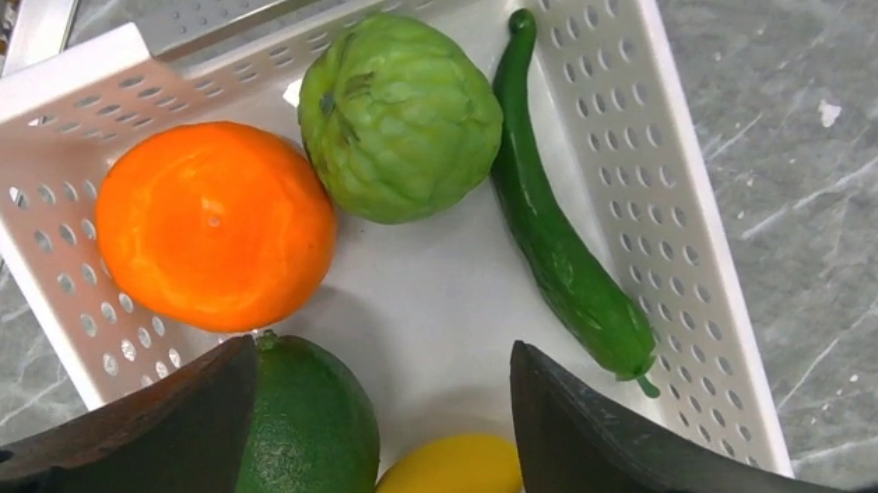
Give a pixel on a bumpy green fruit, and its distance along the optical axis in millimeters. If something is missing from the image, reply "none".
[400, 115], 191mm
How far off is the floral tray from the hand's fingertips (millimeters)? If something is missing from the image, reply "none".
none
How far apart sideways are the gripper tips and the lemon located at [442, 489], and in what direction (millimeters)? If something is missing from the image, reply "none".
right 19mm
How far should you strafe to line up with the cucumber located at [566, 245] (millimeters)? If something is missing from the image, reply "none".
right 71mm
